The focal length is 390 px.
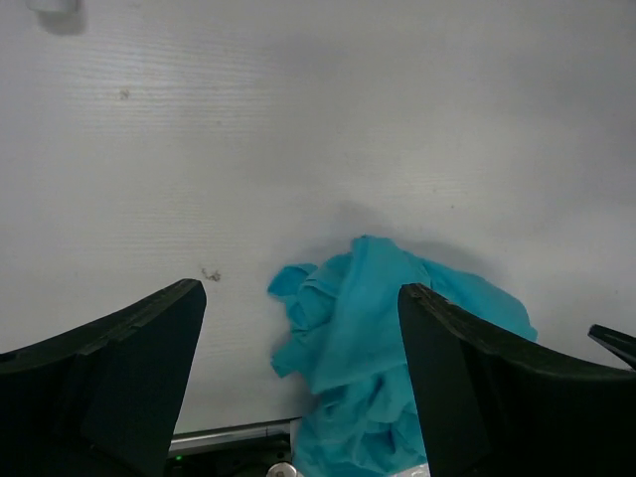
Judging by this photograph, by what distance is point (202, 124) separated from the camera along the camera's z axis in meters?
0.32

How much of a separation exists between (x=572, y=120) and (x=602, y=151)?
0.05 metres

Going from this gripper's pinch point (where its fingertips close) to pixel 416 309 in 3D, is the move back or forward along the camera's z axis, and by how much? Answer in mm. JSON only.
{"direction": "back", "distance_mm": 23}

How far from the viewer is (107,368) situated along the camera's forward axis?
0.08 meters

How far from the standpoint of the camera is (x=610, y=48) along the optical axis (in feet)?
1.32

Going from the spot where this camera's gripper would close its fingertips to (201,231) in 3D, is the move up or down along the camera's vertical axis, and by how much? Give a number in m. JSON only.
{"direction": "up", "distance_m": 0.028}

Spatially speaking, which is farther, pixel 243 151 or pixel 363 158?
pixel 363 158

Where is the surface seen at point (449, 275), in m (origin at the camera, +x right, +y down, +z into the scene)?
(0.116, 0.027, 0.331)

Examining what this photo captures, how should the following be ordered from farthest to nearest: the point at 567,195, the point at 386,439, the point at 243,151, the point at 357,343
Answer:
the point at 567,195 > the point at 386,439 > the point at 243,151 > the point at 357,343

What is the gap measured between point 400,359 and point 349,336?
0.151ft

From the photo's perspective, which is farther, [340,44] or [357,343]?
[340,44]

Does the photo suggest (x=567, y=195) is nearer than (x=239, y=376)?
No

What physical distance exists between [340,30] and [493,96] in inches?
6.44

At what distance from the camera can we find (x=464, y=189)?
1.247ft

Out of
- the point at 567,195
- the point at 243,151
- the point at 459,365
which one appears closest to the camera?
the point at 459,365

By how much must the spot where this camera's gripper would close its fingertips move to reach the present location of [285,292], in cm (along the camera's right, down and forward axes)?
(-2.0, 2.6, 19.6)

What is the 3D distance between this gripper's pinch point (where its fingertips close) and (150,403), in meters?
0.07

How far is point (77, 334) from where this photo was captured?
89 mm

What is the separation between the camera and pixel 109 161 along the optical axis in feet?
1.01

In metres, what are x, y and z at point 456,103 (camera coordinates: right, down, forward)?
(0.136, -0.134, 0.369)

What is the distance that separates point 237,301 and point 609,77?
1.463 feet

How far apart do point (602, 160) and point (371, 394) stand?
35.1 cm

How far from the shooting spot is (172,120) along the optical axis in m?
0.32

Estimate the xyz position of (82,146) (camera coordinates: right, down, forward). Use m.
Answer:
(-0.182, -0.077, 0.302)

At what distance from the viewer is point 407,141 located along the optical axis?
36.2 centimetres

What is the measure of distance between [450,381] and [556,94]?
412mm

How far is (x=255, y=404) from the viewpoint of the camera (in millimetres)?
353
